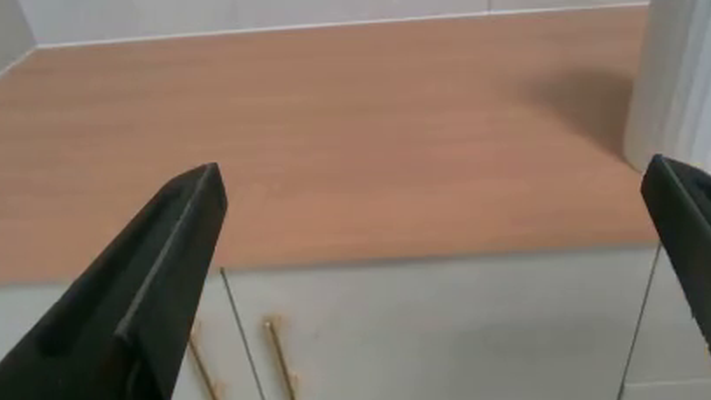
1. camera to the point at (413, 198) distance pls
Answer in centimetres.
~52.6 centimetres
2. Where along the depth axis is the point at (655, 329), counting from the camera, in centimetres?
~55.8 centimetres
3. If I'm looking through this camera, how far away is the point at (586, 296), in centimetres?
~52.5 centimetres
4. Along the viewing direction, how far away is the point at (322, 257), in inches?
~19.0 inches
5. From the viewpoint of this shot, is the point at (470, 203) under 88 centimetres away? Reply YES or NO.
YES
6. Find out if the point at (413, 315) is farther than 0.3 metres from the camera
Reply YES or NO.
YES
